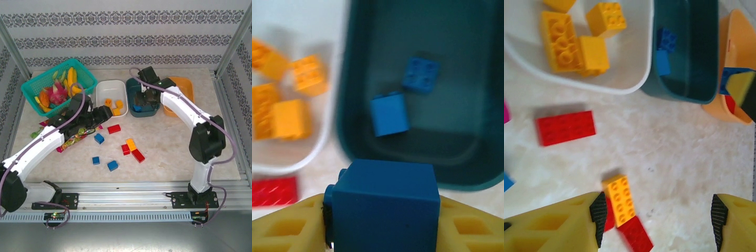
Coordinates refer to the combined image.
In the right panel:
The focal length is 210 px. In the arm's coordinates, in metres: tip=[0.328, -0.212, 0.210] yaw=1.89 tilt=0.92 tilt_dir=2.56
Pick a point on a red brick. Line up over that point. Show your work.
Red brick: pixel (565, 127)
Going straight down, the gripper lands at: (534, 165)
Gap right in the image ≈ 0.026 m
Gap up in the image ≈ 0.043 m
Image right, in the arm's axes = (cos(yaw), sin(yaw)) = (cos(1.89), sin(1.89)) = (-0.314, 0.949)
Image up, in the arm's axes = (-sin(yaw), cos(yaw)) = (-0.949, -0.314)
Move = gap right × image right + gap up × image up = 0.026 × (-0.314, 0.949) + 0.043 × (-0.949, -0.314) = (-0.049, 0.011) m
Goal = tip + move = (0.328, -0.212) + (-0.049, 0.011) = (0.279, -0.201) m
Length of the move = √((-0.049)² + 0.011²) = 0.050 m
Already lined up (within 0.02 m)? 0.050 ≥ 0.02, so no
